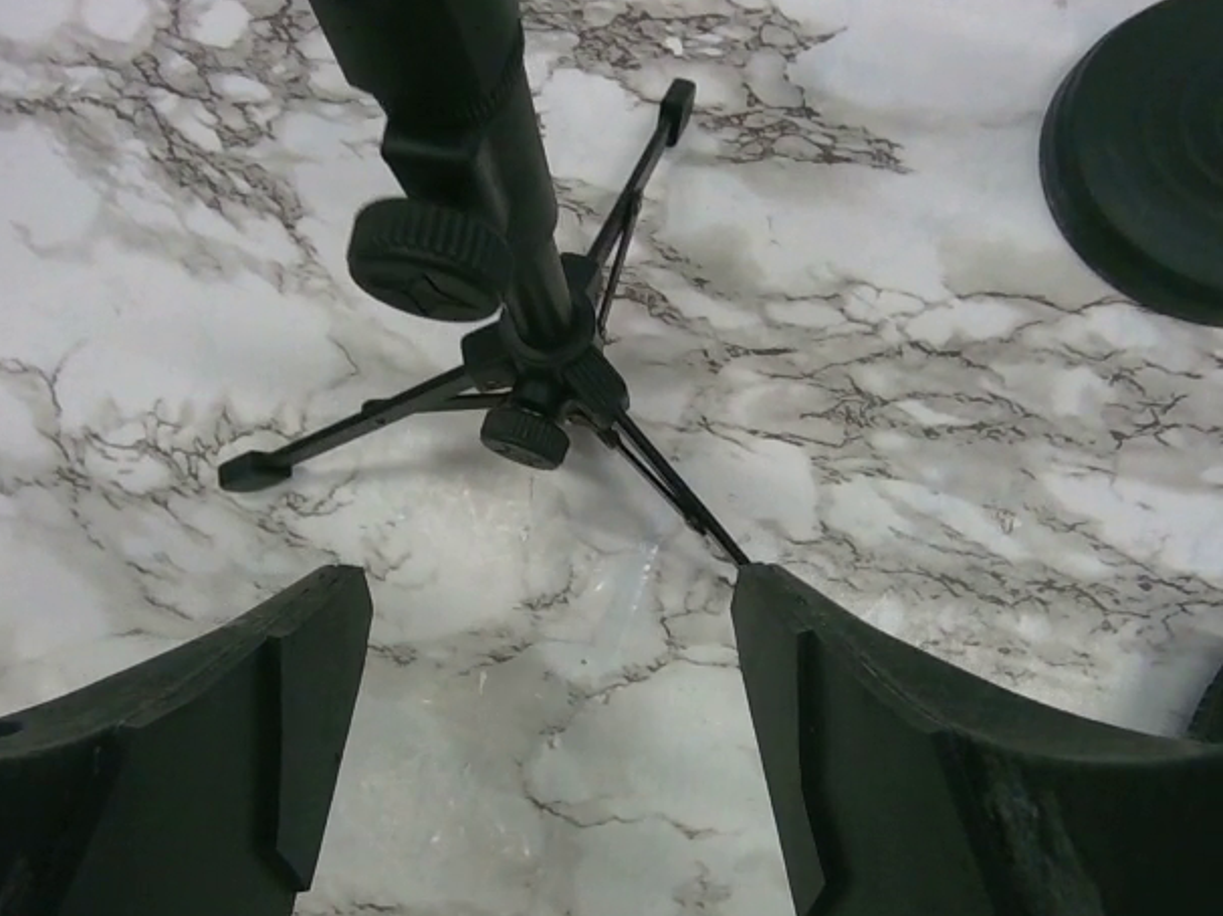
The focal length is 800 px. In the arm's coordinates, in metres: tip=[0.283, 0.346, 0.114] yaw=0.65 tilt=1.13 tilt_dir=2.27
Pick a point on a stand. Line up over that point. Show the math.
Stand: at (533, 388)
Spot straight below the gripper: (599, 624)
Gap right in the picture ≈ -0.009 m
Gap up in the picture ≈ 0.052 m
Picture right, in the arm's axes = (cos(yaw), sin(yaw)) = (cos(0.65), sin(0.65)) = (0.796, 0.605)
Picture up, in the arm's axes = (-sin(yaw), cos(yaw)) = (-0.605, 0.796)
Move = gap right × picture right + gap up × picture up = -0.009 × (0.796, 0.605) + 0.052 × (-0.605, 0.796) = (-0.039, 0.036) m
New position = tip + move = (0.283, 0.346) + (-0.039, 0.036) = (0.244, 0.382) m
Length of the move = √((-0.039)² + 0.036²) = 0.053 m
Lined up to begin with (within 0.02 m)? 0.053 ≥ 0.02, so no
